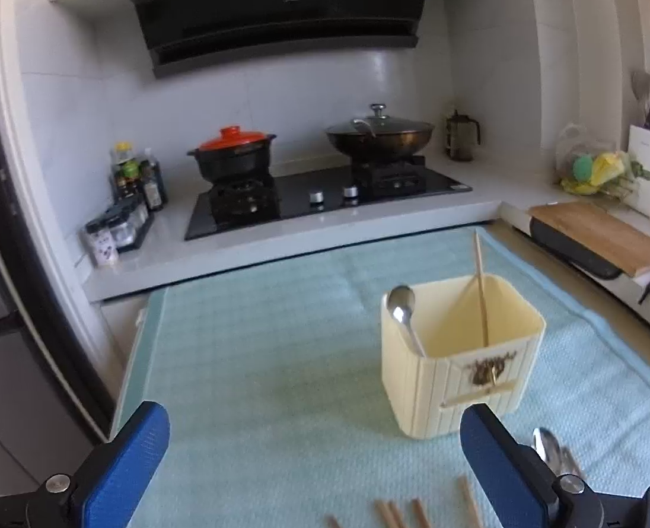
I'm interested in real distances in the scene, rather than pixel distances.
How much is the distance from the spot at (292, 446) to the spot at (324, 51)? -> Roughly 120.6 cm in a straight line.
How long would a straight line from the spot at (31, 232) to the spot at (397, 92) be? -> I get 122.2 cm.
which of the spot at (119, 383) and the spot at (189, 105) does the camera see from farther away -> The spot at (189, 105) is more distant.
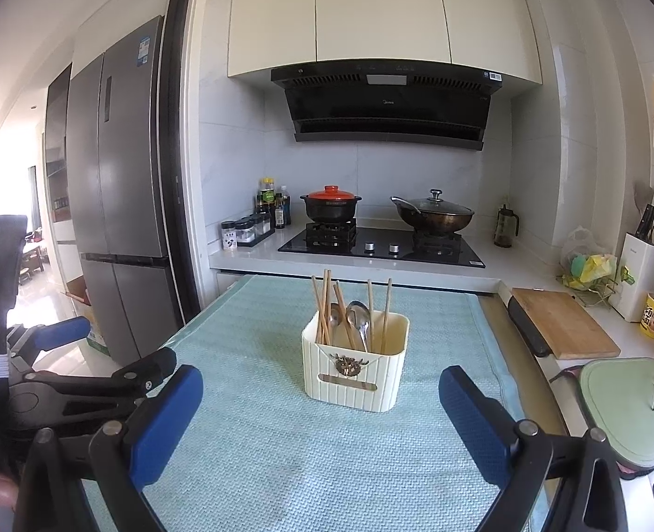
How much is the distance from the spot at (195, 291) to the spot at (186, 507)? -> Roughly 85.3 cm in a straight line.
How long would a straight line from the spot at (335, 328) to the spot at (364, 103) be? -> I get 99.3 cm.
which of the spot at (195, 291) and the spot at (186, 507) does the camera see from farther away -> The spot at (195, 291) is more distant.
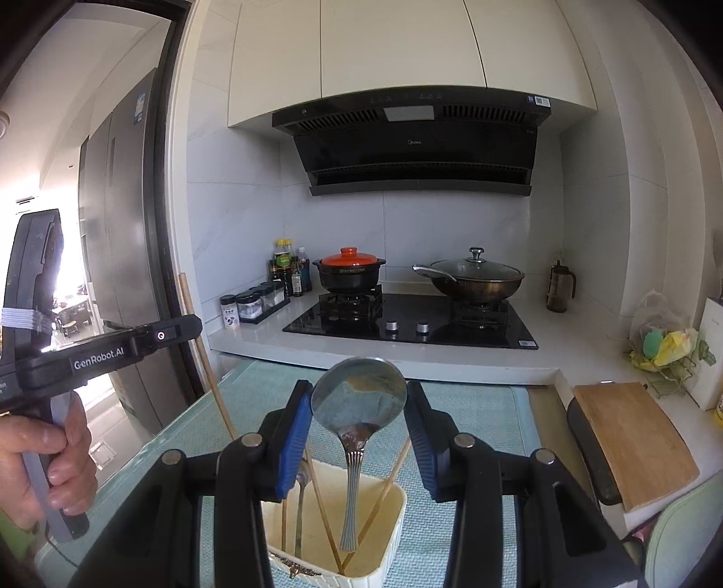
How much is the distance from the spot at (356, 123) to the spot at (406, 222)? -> Roughly 45.1 cm in a straight line.
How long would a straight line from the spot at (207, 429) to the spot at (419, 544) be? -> I get 47.1 cm.
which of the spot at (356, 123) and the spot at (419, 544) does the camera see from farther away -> The spot at (356, 123) is more distant.
